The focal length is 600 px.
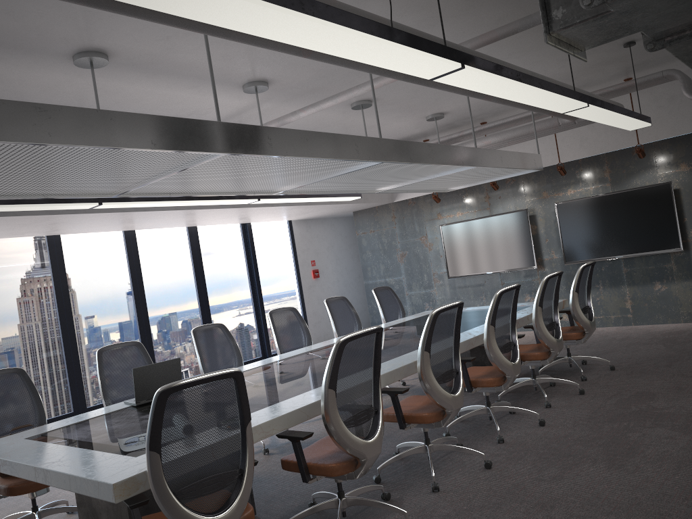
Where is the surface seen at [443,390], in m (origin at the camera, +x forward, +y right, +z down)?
(3.97, 0.65, 0.87)

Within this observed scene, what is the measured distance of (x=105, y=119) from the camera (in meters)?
3.01

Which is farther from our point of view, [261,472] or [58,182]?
[261,472]

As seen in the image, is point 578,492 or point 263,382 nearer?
point 578,492

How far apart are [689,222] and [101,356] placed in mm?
7487

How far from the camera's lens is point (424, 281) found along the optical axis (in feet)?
35.7

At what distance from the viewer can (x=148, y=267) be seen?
933 cm

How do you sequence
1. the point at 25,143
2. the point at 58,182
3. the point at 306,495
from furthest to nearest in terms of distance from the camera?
the point at 306,495
the point at 58,182
the point at 25,143

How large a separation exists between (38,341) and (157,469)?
20.9ft

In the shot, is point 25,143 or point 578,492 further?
point 578,492

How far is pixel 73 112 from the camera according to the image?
114 inches

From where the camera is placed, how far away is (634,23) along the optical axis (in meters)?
3.58

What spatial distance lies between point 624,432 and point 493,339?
1.13 metres

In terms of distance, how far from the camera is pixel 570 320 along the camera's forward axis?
261 inches

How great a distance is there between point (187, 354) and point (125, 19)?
6597mm

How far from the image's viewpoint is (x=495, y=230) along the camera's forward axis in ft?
32.1

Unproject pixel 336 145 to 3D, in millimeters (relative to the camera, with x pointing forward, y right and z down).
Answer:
(4370, -71, -830)

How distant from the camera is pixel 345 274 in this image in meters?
12.7

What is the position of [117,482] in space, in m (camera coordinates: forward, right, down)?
(2.59, -0.99, 0.96)

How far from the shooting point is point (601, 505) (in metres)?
3.29

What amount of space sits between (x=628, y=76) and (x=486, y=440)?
5.46m

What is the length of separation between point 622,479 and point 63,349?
23.6 feet

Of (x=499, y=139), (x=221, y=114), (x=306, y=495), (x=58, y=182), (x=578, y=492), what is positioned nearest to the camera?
(x=578, y=492)
